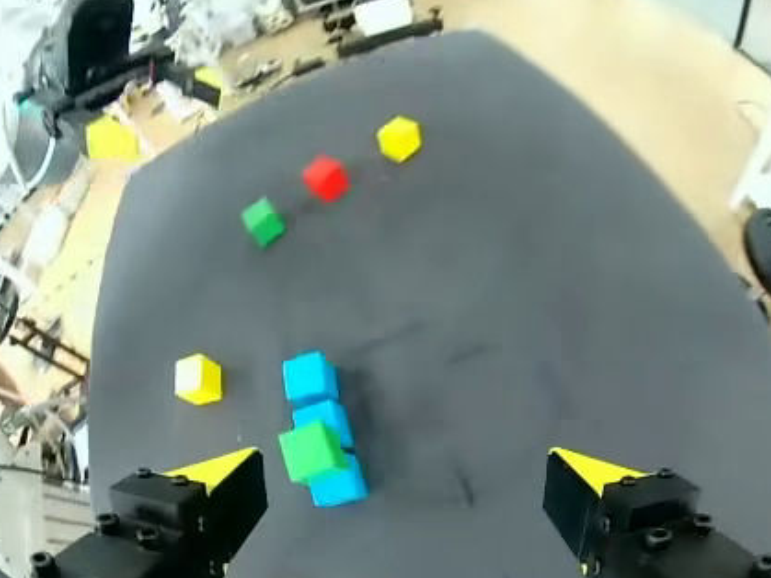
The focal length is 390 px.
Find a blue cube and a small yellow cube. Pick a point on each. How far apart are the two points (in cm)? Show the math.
Blue cube: at (310, 378), depth ≈ 26.5 cm
Small yellow cube: at (195, 376), depth ≈ 28.1 cm
Offset across the image ≈ 10.6 cm
Depth offset = 28.1 - 26.5 = 1.6 cm
Distance = sqrt(offset across the image^2 + depth offset^2) = sqrt(10.6^2 + 1.6^2) = 10.7 cm
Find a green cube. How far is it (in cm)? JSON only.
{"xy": [310, 450], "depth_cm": 21.1}
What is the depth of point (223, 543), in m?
0.071
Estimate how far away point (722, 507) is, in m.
0.192
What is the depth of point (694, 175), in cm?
124.3
